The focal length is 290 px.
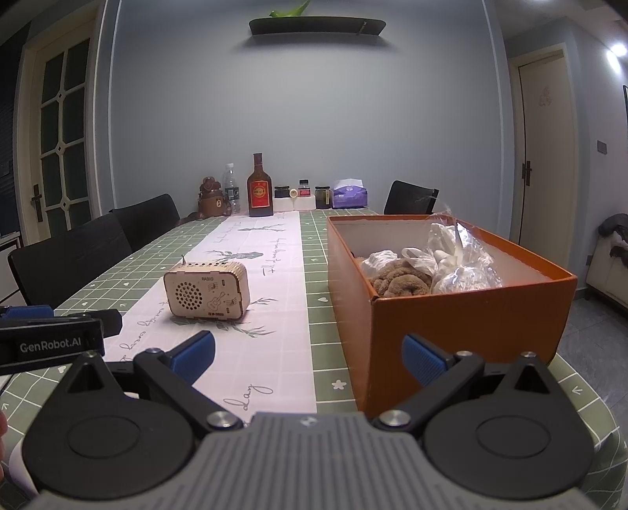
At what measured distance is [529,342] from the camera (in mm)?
204

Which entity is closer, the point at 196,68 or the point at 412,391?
the point at 412,391

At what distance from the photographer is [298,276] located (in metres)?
0.540

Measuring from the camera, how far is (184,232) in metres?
0.960

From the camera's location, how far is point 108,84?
3.386 ft

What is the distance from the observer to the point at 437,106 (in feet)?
3.901

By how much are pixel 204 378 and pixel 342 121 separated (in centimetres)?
122.8

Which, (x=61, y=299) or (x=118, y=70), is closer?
(x=61, y=299)

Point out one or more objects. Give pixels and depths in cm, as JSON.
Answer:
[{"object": "orange cardboard box", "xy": [462, 325], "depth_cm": 19.2}]

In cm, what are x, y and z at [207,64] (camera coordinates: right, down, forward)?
(-47.7, -93.0, 107.3)

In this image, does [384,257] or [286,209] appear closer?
[384,257]

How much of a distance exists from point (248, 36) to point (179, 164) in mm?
701

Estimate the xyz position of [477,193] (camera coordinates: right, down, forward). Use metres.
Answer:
(0.882, -0.369, 1.332)

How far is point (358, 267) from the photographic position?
0.235 m

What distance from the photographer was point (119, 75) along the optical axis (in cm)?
103.1

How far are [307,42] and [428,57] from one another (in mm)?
601

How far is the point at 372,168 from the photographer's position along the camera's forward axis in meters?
1.277

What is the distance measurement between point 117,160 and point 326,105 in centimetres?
106.0
